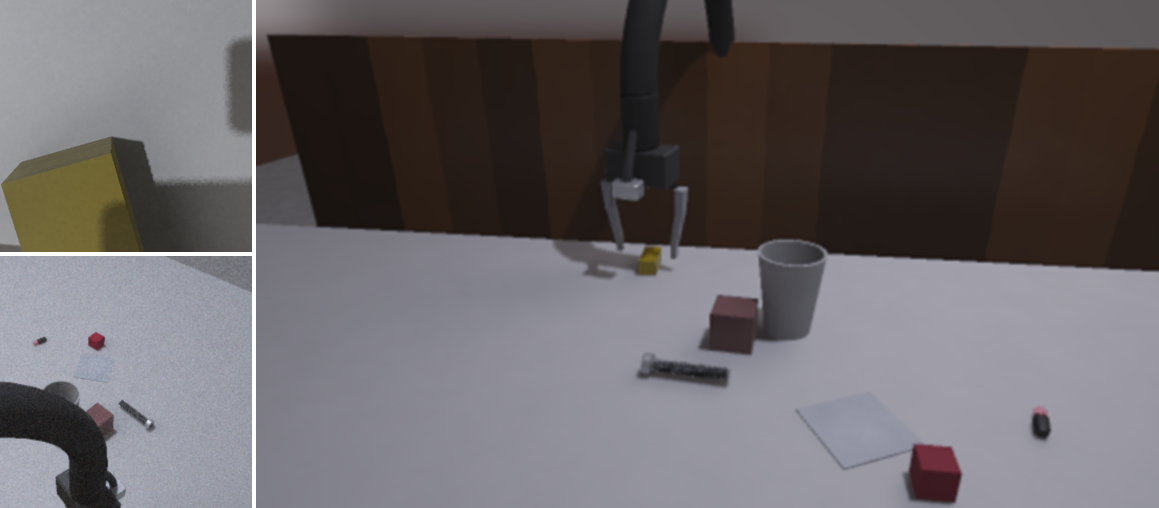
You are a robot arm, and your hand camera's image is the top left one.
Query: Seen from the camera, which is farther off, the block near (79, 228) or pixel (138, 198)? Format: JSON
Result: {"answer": "pixel (138, 198)"}
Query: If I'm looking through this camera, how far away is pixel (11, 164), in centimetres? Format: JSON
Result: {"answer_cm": 13.4}
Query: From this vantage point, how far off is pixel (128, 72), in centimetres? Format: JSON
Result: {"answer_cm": 13.2}
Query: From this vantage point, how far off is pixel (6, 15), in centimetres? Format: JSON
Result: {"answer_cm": 12.8}
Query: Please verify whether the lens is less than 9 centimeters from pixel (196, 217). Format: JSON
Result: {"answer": false}
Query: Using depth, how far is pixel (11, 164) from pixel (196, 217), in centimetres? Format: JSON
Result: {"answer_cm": 5.7}
